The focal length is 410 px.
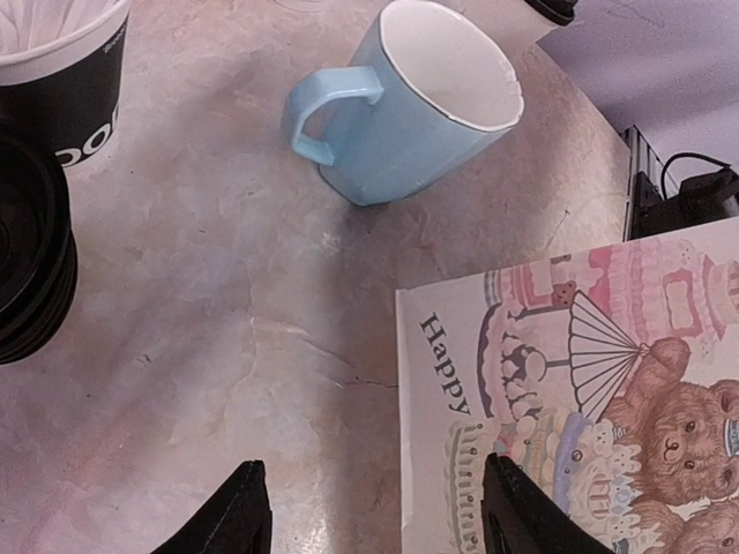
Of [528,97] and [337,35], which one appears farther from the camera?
[528,97]

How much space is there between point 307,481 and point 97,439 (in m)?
0.111

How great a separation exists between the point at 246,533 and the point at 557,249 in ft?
1.099

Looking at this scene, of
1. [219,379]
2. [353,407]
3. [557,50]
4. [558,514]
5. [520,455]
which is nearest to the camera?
[558,514]

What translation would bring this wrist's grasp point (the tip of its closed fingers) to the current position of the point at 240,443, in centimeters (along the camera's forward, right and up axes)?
(9.4, -6.7, -3.3)

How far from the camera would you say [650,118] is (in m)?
0.507

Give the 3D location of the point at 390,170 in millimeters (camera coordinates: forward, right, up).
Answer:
(201, 10, 54)

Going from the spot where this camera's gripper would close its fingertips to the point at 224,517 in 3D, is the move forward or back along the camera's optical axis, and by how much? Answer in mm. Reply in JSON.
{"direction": "back", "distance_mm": 28}

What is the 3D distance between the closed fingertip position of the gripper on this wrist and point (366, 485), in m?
0.134

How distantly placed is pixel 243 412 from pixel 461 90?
0.684 feet

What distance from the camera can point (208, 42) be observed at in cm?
23.9

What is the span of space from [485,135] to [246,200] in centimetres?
13.5

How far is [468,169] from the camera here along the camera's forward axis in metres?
0.312

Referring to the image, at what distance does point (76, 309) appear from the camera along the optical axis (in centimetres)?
16.8

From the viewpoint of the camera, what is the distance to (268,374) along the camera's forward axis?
20.5 cm

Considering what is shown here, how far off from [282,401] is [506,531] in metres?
0.149

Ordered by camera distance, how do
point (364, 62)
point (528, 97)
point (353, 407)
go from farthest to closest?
point (528, 97), point (353, 407), point (364, 62)

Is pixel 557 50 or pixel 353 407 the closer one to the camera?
pixel 353 407

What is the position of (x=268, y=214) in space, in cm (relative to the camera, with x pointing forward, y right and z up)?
(22.8, -5.9, 3.7)

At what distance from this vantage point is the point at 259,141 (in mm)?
237

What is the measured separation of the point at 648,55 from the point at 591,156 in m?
0.225

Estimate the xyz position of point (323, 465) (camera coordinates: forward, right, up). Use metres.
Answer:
(0.204, -0.025, -0.101)

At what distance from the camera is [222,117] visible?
23.0 cm

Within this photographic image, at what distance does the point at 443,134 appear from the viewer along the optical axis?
165 mm

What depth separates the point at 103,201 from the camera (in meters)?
0.186

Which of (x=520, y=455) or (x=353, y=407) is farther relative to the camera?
(x=353, y=407)

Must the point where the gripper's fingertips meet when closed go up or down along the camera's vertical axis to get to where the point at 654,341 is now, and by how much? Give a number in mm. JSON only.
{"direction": "up", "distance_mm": 29}
